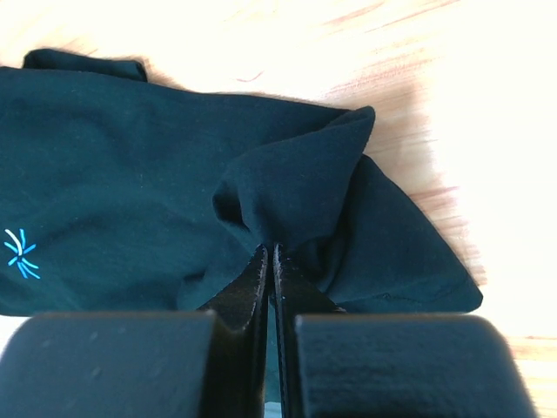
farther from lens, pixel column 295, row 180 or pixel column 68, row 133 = pixel column 68, row 133
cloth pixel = column 287, row 186
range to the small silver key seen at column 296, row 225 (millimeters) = Not in frame.
